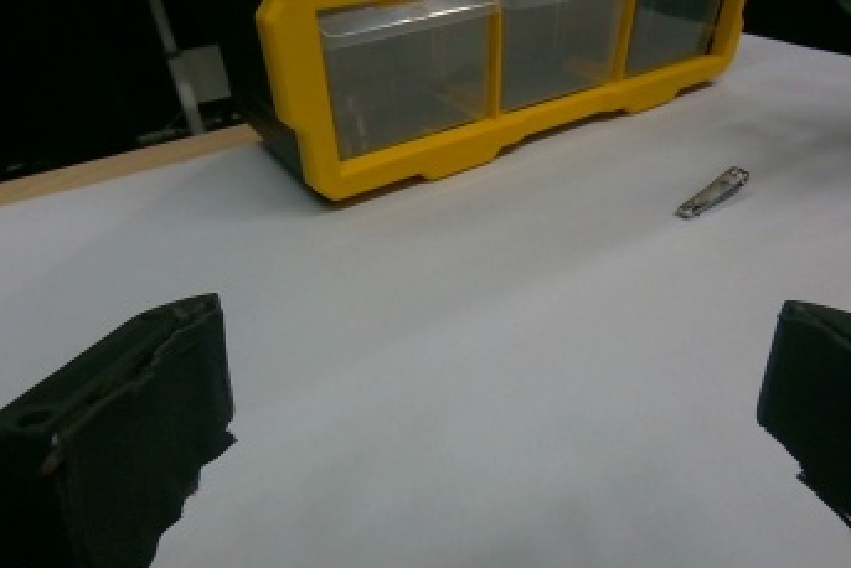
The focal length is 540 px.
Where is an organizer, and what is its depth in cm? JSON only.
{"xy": [390, 90], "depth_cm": 31.2}
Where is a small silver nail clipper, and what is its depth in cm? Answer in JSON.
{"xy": [728, 184], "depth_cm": 31.7}
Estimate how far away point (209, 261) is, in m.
0.28
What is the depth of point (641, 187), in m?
0.34
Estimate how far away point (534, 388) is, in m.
0.21
